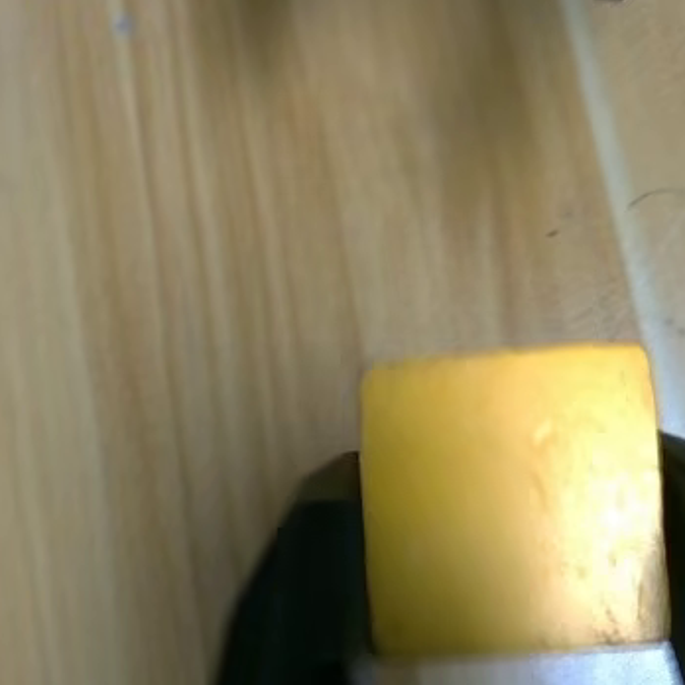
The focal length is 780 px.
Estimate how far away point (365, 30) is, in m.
0.25
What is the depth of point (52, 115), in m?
0.25
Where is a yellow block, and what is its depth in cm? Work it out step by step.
Pixel: (510, 473)
Edge pixels: (503, 352), (522, 651)
Apparent size = √((522 − 503)² + (651 − 352)²) = 300 px
Real size ≈ 3.9 cm
Depth = focal length × real size ÷ apparent size = 780 × 3.9 ÷ 300 = 10.1 cm
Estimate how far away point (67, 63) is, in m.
0.25
